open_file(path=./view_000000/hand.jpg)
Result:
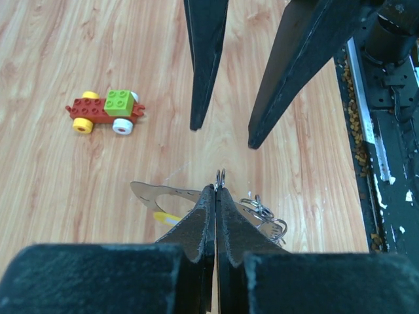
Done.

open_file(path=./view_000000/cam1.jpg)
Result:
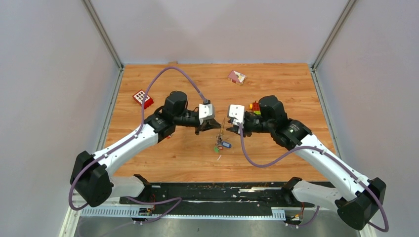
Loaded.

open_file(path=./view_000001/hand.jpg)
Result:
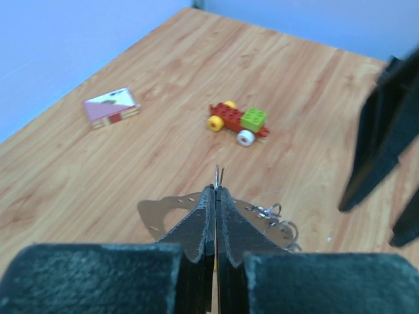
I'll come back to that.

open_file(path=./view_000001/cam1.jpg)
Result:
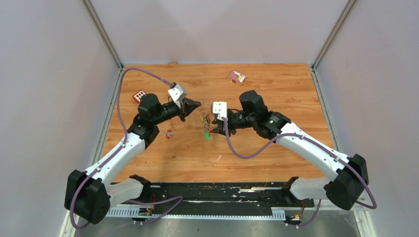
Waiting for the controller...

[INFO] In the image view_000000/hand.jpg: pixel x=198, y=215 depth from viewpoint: 0.10 m
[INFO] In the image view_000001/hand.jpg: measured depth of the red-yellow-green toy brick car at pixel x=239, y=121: 0.49 m
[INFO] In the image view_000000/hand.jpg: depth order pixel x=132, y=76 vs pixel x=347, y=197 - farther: pixel x=132, y=76
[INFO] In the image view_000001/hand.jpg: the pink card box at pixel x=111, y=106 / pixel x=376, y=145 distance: 0.48 m
